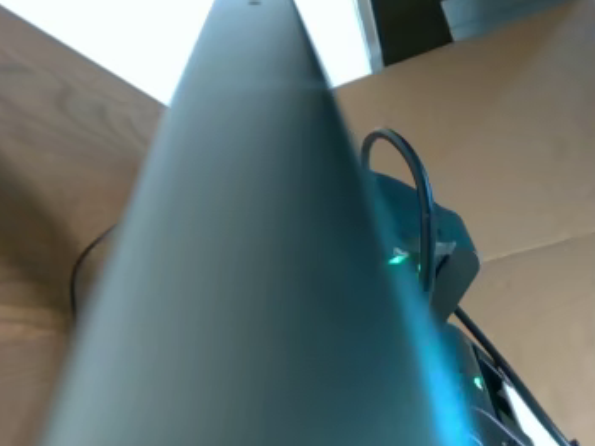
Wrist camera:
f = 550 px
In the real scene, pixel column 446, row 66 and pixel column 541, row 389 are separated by 0.606 meters, point to point.
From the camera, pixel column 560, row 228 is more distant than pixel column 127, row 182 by 0.218 meters.
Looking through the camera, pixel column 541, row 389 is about 0.969 meters away.
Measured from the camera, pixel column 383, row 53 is 1.133 meters away.
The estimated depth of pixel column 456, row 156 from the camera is 1.035 meters.
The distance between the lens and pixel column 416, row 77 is 1.074 meters.
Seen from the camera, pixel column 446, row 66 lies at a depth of 1.057 meters.
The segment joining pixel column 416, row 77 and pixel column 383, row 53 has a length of 0.102 meters.
